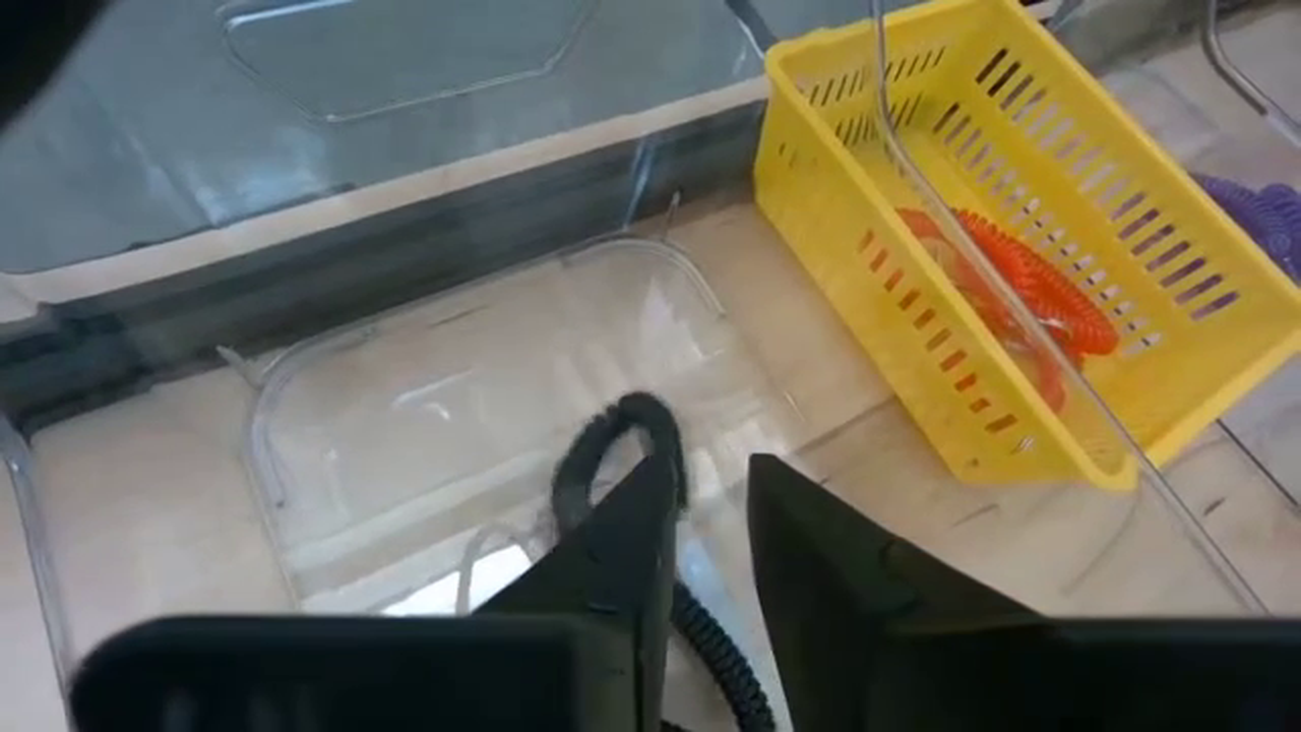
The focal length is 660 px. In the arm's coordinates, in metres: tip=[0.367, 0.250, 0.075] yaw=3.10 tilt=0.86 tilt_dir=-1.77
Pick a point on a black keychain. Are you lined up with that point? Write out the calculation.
Black keychain: pixel (608, 440)
Where the gripper would land, going straight down: (641, 583)
Offset right in the image: about -0.011 m
Offset up in the image: about 0.038 m
Image right, in the arm's axes = (cos(yaw), sin(yaw)) = (cos(3.10), sin(3.10)) = (-0.999, 0.042)
Image up, in the arm's axes = (-sin(yaw), cos(yaw)) = (-0.042, -0.999)
Move = offset right * image right + offset up * image up = -0.011 * (-0.999, 0.042) + 0.038 * (-0.042, -0.999) = (0.009, -0.038) m
Goal = tip + move = (0.367, 0.250) + (0.009, -0.038) = (0.376, 0.212) m
Distance to move = sqrt(0.009^2 + (-0.038)^2) = 0.039 m
Lined up (within 0.02 m)? 0.039 >= 0.02, so no
